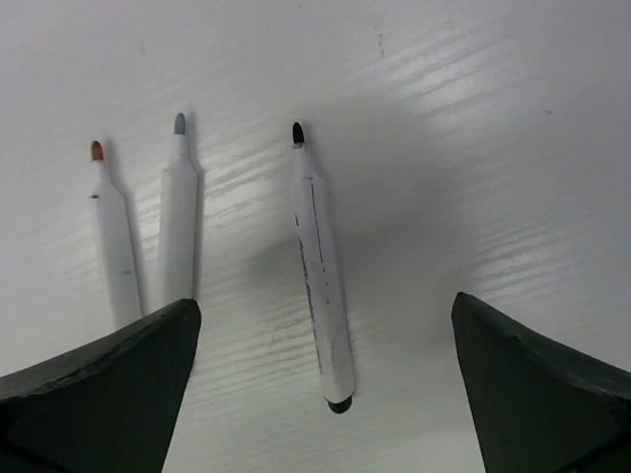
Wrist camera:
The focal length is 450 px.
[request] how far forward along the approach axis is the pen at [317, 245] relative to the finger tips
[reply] 2.9 centimetres.
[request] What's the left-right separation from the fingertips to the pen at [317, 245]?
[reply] 0.3 centimetres to the left.
